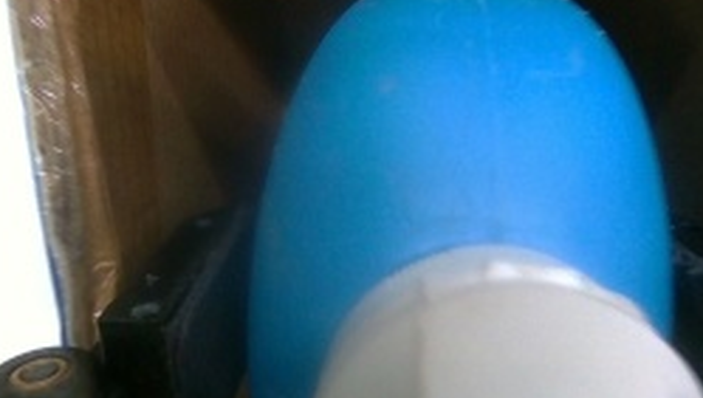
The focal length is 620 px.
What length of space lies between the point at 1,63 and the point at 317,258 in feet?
0.76

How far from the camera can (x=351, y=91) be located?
74 millimetres

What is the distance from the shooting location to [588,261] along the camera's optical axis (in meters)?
0.07

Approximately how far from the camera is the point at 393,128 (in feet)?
0.23

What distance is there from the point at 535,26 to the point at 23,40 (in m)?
0.06

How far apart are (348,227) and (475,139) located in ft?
0.06

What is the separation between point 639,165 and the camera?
0.245 feet

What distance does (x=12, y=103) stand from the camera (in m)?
0.25

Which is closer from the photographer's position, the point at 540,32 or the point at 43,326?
the point at 540,32

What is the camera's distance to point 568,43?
7.6 cm

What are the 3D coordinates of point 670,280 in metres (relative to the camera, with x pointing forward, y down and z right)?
(0.077, 0.011, 0.041)

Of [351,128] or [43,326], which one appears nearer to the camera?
[351,128]

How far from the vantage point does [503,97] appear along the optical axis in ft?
0.23

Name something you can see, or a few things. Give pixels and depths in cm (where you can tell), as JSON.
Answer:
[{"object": "blue white-capped plastic bottle", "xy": [467, 176], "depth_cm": 6.8}, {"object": "brown-lined cardboard box", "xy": [103, 94]}]

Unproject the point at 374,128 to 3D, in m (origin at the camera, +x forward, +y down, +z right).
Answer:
(0.071, -0.008, 0.003)

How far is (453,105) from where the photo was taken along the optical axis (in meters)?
0.07
